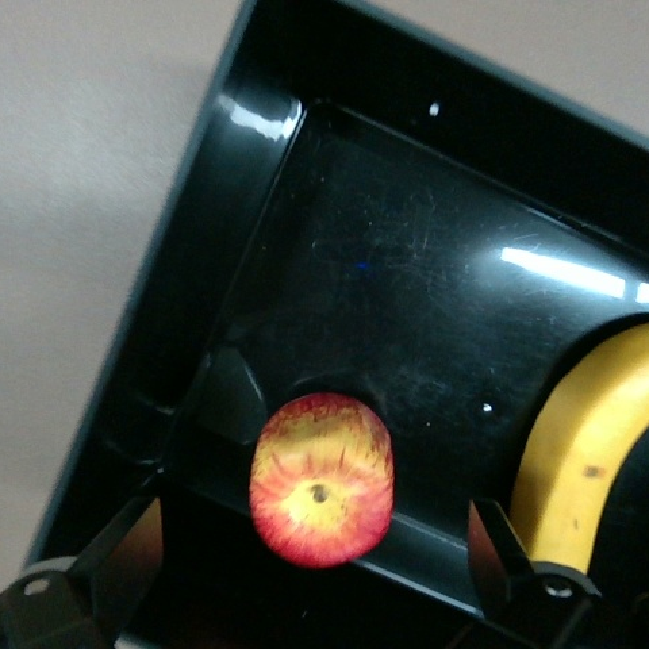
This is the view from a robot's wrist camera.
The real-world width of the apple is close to 2.5 in.
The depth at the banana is 9.4 in.
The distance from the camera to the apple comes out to 8.7 in.
